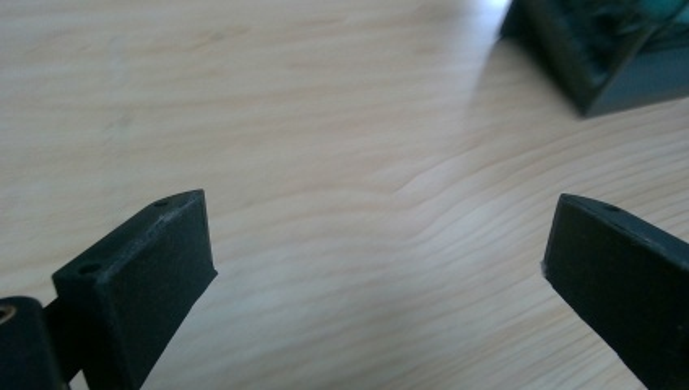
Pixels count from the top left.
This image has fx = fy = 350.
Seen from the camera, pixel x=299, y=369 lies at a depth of 12.2 cm.
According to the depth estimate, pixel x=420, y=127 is 19.8 cm from the camera.
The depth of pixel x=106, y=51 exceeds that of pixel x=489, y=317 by 7.9 cm.
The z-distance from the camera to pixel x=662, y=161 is 19.7 cm.
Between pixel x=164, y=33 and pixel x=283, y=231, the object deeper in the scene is pixel x=164, y=33.
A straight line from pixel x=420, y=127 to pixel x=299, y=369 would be 13.7 cm long.
